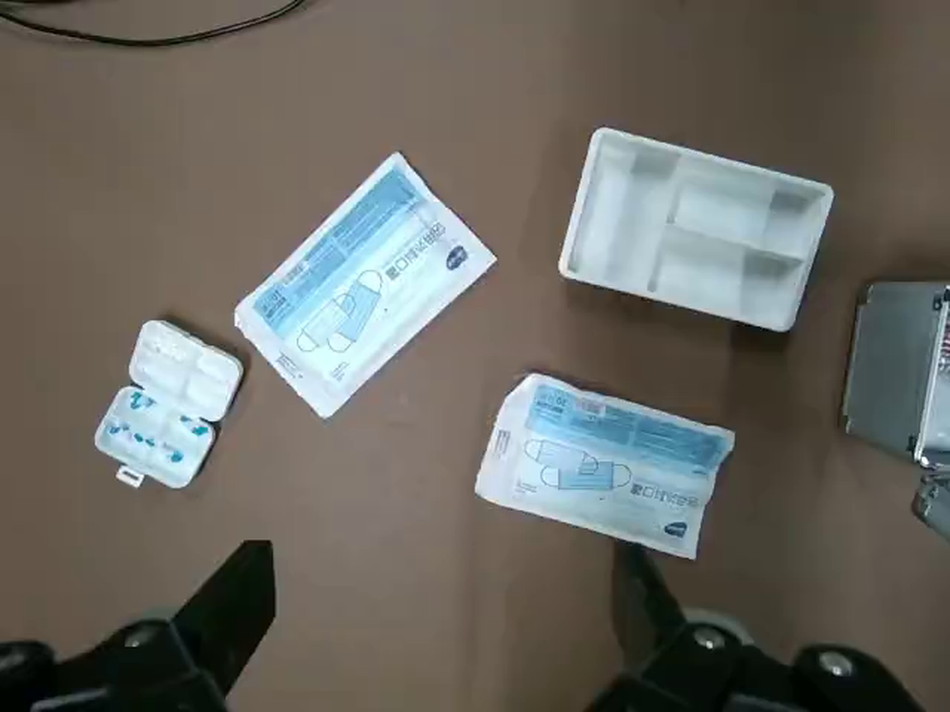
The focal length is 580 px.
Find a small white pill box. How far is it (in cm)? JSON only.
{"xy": [156, 429], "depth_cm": 60.7}
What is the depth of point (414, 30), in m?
0.563
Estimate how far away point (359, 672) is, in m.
0.644
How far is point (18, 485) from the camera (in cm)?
62.8
